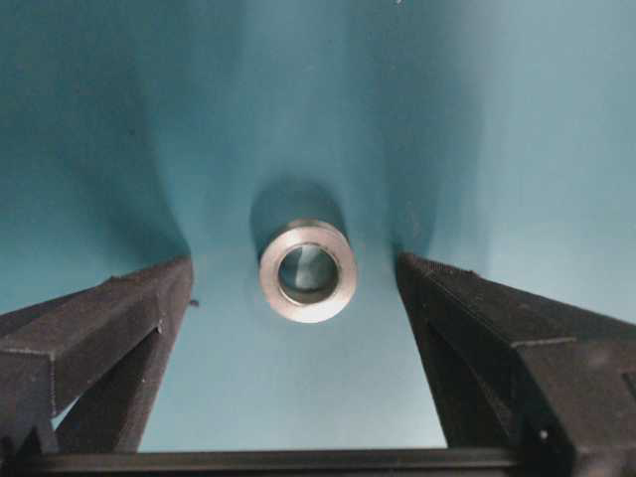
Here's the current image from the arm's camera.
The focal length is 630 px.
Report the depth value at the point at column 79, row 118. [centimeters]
14.1 centimeters.
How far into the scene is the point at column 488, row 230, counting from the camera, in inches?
5.9 inches.
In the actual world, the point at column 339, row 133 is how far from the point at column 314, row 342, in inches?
2.0 inches.
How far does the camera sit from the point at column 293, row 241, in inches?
5.6 inches.
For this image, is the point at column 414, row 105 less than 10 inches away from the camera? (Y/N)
Y.
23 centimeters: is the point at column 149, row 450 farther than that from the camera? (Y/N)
N.
